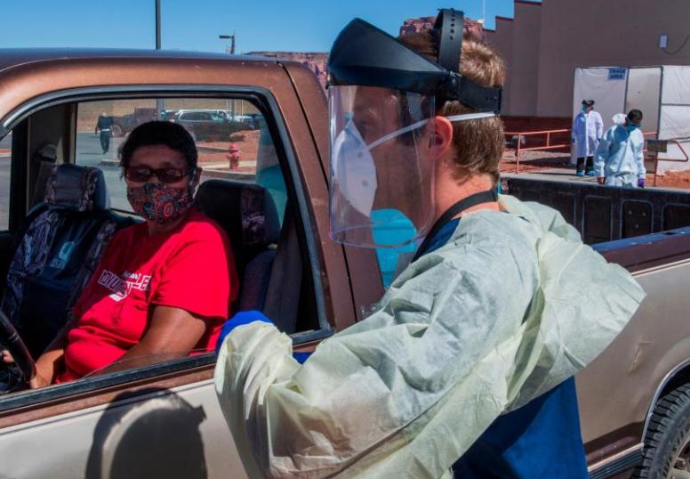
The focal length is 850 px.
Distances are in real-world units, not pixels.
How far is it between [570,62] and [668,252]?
102 ft

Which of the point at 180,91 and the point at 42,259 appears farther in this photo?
the point at 42,259

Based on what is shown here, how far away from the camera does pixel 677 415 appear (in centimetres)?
304

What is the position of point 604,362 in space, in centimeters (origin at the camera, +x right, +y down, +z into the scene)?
(80, 38, 264)

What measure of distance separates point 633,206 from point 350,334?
333cm

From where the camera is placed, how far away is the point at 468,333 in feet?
4.34

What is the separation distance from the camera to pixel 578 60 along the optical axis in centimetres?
3209

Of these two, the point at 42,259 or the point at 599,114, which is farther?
the point at 599,114

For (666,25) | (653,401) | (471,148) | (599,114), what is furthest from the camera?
(666,25)

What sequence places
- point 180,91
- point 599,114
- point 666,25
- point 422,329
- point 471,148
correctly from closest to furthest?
1. point 422,329
2. point 471,148
3. point 180,91
4. point 599,114
5. point 666,25

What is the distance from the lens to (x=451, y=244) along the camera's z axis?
4.75 ft

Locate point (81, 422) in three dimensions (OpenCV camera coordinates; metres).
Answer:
(-0.55, 0.38, 1.75)

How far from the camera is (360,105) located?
5.41 ft

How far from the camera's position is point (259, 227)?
2.71 metres

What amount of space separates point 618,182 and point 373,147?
43.6ft

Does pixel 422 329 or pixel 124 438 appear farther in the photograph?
pixel 124 438

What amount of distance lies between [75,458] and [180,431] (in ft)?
0.81

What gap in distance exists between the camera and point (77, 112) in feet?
10.4

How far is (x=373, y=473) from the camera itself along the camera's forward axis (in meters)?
1.33

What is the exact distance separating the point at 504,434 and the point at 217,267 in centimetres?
122

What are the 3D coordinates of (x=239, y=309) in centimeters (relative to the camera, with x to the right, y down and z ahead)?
(-32, 21, 256)

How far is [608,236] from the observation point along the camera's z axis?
4.44 metres

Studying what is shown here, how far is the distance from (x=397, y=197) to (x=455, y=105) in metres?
0.21
